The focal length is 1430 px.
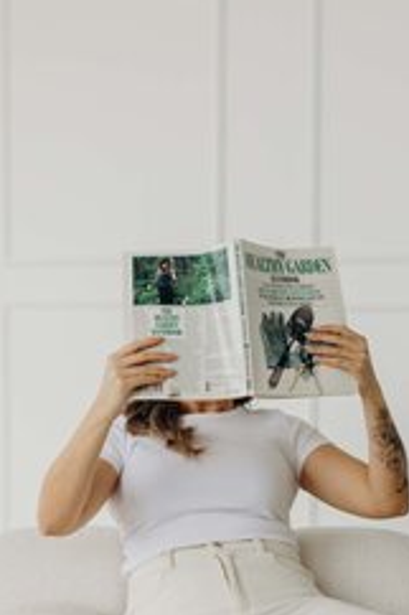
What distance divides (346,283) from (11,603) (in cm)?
140

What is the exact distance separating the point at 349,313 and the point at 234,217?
44cm

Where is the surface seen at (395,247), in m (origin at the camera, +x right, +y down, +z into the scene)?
(0.46, -0.14, 3.42)

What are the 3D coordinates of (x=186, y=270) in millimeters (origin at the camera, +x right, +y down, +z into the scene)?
(-28, -59, 2319)

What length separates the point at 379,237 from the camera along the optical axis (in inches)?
136

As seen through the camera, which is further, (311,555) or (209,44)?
(209,44)

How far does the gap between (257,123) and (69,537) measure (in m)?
1.53

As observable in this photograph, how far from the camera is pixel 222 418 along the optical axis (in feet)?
8.30

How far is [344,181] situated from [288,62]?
0.36 metres

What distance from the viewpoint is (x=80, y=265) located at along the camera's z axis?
4.04 metres

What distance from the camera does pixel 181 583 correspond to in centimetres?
226

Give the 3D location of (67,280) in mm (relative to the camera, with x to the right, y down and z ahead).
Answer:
(-383, -74, 4062)

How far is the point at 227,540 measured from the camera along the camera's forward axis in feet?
7.72

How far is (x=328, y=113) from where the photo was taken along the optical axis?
3.55 meters

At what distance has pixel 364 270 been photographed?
3.47 m

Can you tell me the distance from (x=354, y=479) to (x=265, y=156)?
1352mm

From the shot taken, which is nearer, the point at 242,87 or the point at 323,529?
the point at 323,529

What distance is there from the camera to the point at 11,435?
13.6 feet

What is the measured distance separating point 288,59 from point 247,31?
0.15 m

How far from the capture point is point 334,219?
3535mm

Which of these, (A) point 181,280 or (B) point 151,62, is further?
(B) point 151,62
